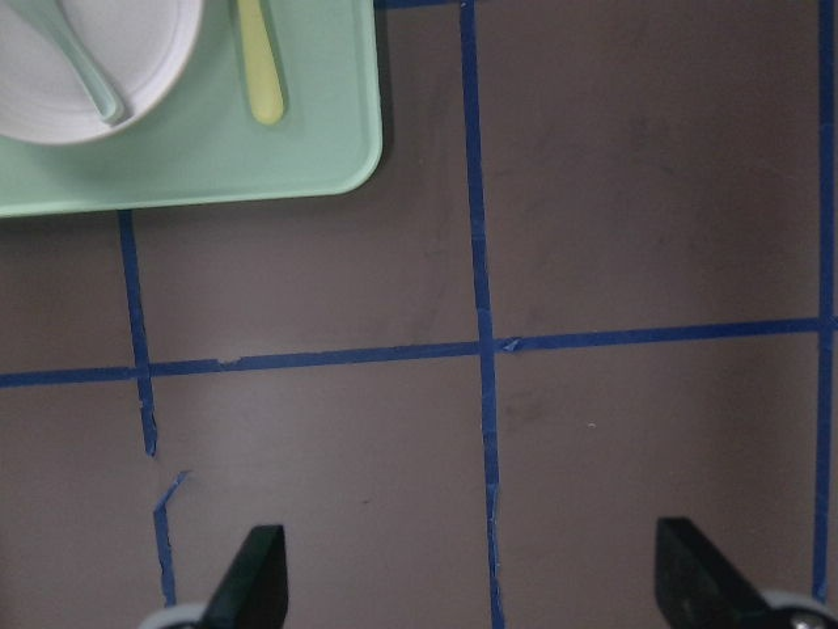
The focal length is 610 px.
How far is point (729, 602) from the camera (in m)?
0.110
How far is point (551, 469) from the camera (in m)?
0.435
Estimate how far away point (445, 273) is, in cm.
41.8
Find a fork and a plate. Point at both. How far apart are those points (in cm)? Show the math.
Fork: at (258, 67), depth: about 39.4 cm
Plate: at (145, 67), depth: about 39.1 cm
Difference in the image plane: about 7.2 cm
Depth difference = 39.4 - 39.1 = 0.3 cm
Straight-line distance = sqrt(difference in the image plane^2 + depth difference^2) = sqrt(7.2^2 + 0.3^2) = 7.2 cm
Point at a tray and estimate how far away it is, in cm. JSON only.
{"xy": [263, 172], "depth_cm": 40.9}
